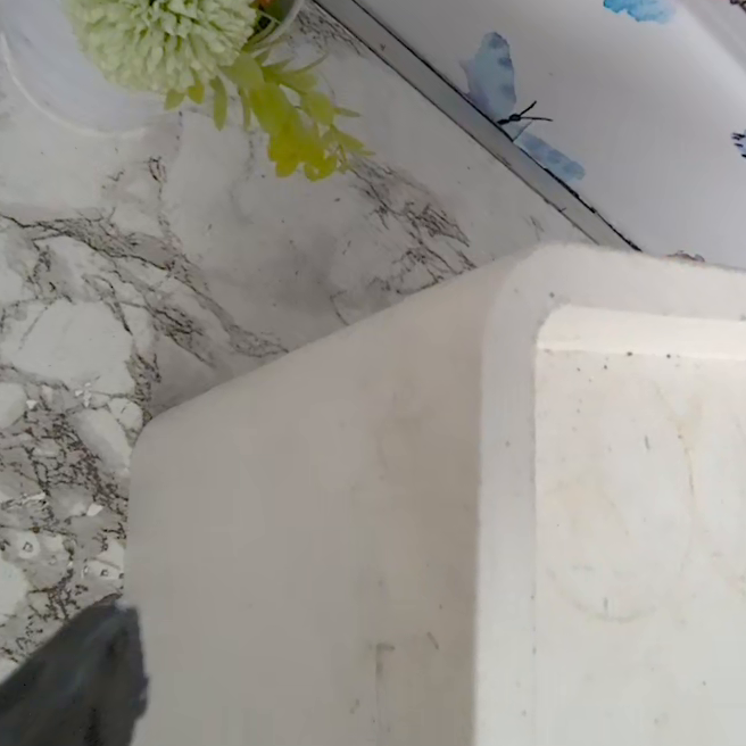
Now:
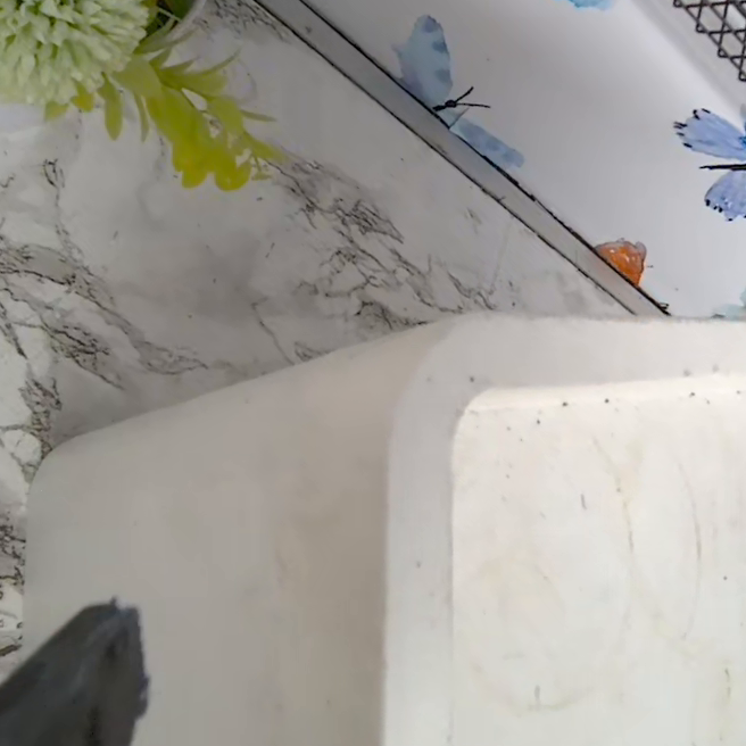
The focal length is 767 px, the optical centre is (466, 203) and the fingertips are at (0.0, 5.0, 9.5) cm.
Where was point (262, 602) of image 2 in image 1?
[363, 496]
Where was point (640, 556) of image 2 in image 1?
[701, 499]
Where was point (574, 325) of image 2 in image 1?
[641, 262]
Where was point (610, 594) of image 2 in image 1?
[671, 528]
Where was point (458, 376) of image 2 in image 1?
[540, 291]
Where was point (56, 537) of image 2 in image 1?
[156, 492]
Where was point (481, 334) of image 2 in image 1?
[559, 257]
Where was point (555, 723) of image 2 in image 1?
[622, 634]
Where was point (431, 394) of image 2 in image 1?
[517, 302]
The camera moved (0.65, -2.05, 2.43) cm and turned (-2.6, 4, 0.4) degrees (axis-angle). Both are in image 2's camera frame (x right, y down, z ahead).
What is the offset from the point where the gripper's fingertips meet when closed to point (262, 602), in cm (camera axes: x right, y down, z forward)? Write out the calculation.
In image 1: (363, 496)
Lens distortion: small
With the camera's turn undone = (363, 496) rotated by (2.6, -4, -0.4) degrees = (312, 461)
Shift in y = 461 - 602 = -141 px
Pixels from centre = 461 - 203 = 258 px
Depth = (focal length × move down - pixels from centre × move ahead) / shift = (767 × (-2.05) - 258 × 2.43) / (-141) = (-1572.35 - 626.94) / (-141) = -2199.29 / (-141) = 15.6 cm
Right of the camera ≈ -4.2 cm
Down from the camera ≈ 7.6 cm
Offset = (right, down, depth) - fingertips = (-4.2, 7.6, 15.6) - (0.0, 5.0, 9.5) = (-4.2, 2.6, 6.1) cm
If I closed now, would that point be between the fingertips? no
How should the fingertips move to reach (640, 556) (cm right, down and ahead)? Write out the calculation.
In image 1: (701, 499)
Lens distortion: small
With the camera's turn undone = (701, 499) rotated by (2.6, -4, -0.4) degrees = (642, 453)
Shift in y = 453 - 556 = -103 px
Pixels from centre = 453 - 203 = 250 px
Depth = (focal length × move down - pixels from centre × move ahead) / shift = (767 × (-2.05) - 250 × 2.43) / (-103) = (-1572.35 - 607.5) / (-103) = -2179.85 / (-103) = 21.2 cm
Right of the camera ≈ 4.8 cm
Down from the camera ≈ 9.1 cm
Offset = (right, down, depth) - fingertips = (4.8, 9.1, 21.2) - (0.0, 5.0, 9.5) = (4.8, 4.1, 11.7) cm
If I closed now, would that point be between the fingertips? no
